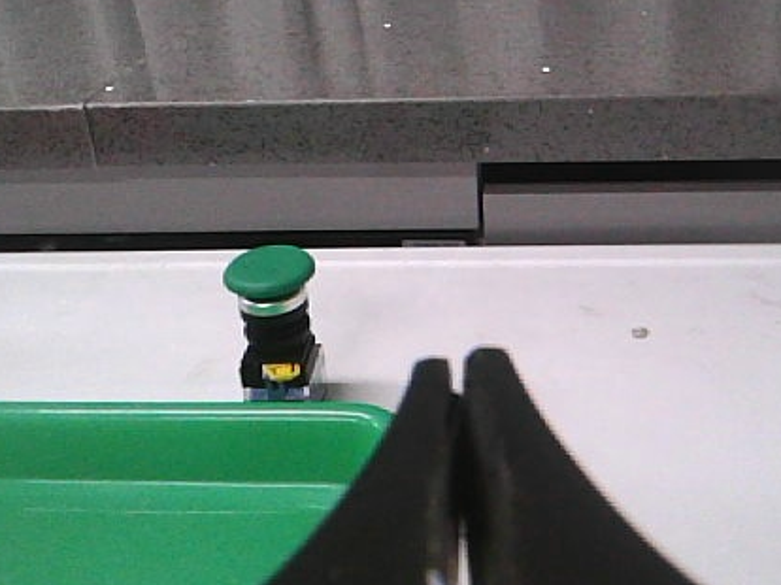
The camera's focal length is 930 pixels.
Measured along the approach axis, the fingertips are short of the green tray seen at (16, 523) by 19.9 centimetres.
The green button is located 28.8 centimetres from the end effector's fingertips.
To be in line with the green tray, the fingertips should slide 17.7 centimetres left.
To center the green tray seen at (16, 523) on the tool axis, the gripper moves 17.7 centimetres left and 19.0 centimetres down.
